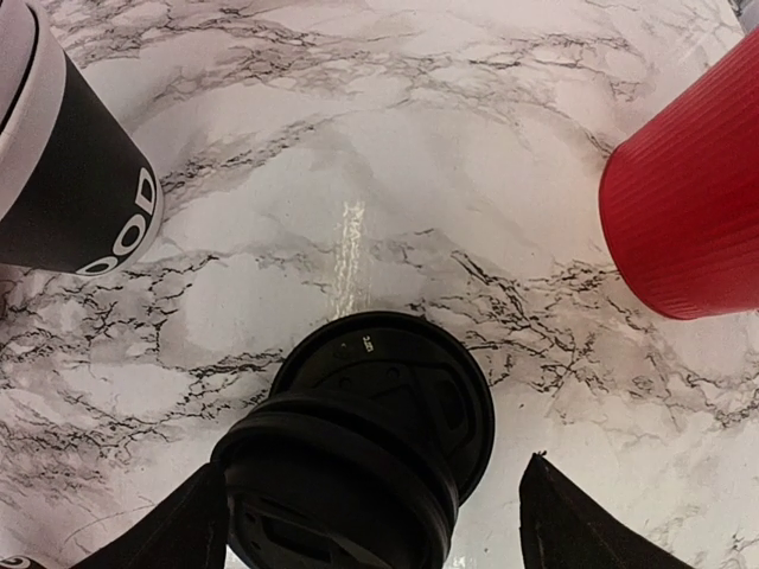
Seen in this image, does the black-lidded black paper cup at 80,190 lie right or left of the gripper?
left

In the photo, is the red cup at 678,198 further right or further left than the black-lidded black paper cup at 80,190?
right

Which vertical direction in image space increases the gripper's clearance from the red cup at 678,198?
down

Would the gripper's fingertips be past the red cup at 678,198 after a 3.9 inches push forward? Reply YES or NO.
YES

